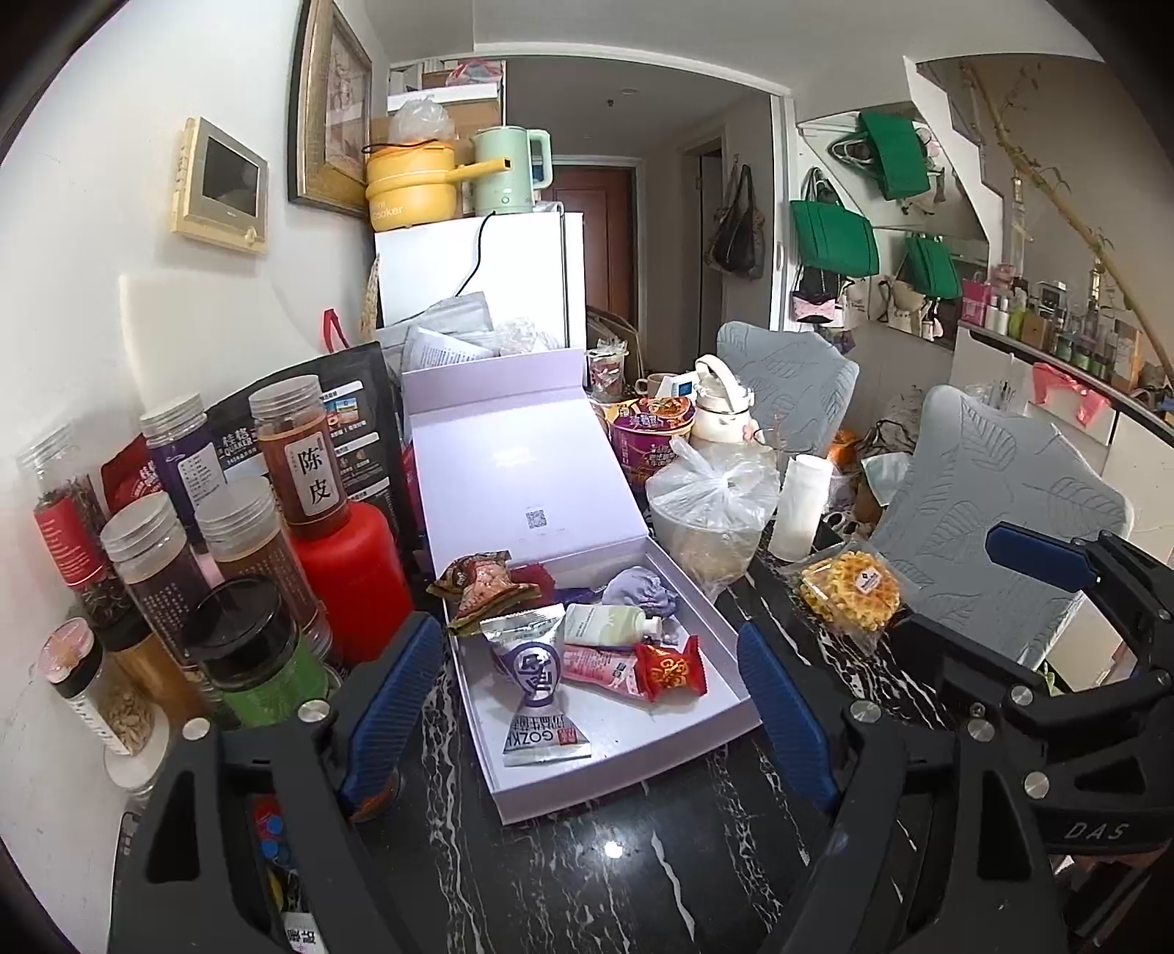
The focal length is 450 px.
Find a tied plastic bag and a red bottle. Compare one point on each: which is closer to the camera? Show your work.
Tied plastic bag: at (711, 505), depth: about 45.2 cm
Red bottle: at (352, 568), depth: about 31.0 cm
Compare the depths: 31.0 < 45.2
Answer: red bottle
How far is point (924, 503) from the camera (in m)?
0.598
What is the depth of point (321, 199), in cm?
60.8
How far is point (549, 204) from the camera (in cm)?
99.4
